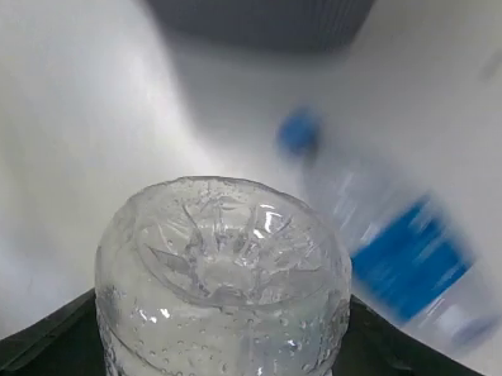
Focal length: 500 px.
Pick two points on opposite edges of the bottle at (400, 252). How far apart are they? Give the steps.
True size ~ 23.7 cm
Opposite edges: (296, 111), (471, 348)
Size in pixels = sqrt((471 - 296)**2 + (348 - 111)**2) = 295 px
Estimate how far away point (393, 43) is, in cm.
40.7
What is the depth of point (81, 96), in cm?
42.9
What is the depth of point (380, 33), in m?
0.409
